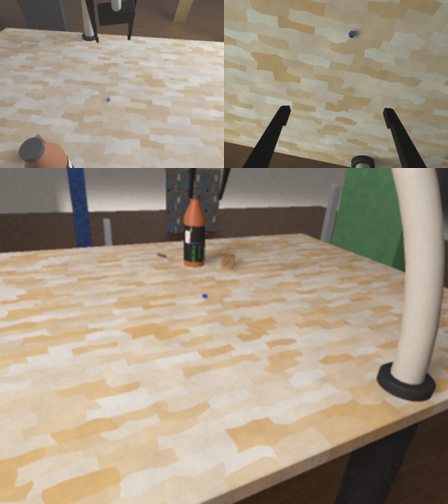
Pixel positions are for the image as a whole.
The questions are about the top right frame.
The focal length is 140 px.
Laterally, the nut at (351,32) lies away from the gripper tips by 3cm to the right.
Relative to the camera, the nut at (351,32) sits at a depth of 29cm.
